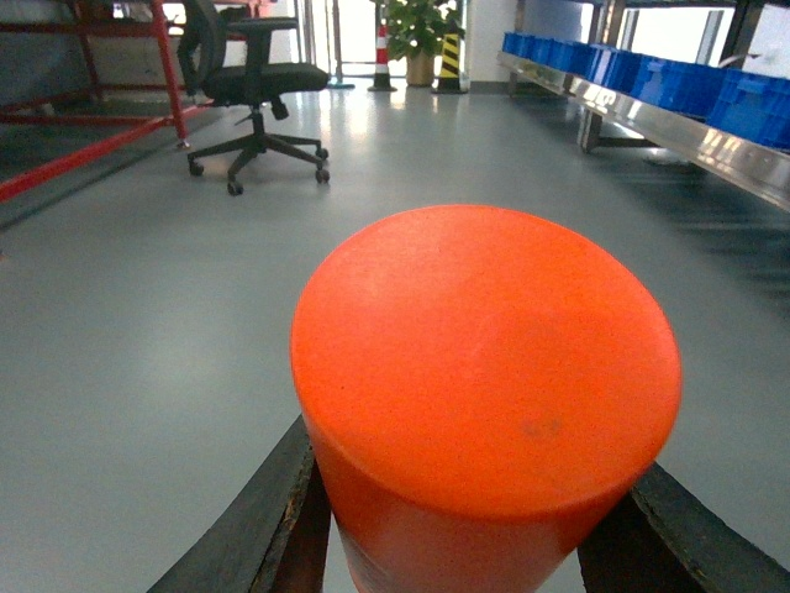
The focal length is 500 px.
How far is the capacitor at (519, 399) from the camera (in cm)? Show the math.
Real span: about 4.7 cm
Edges: (299, 399), (680, 399)
Apparent span = 680 - 299 = 381 px
Depth = focal length * real span / apparent span = 500 * 4.7 / 381 = 6.2 cm
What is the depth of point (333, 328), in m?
0.06
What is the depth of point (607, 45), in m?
2.31
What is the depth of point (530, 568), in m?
0.07
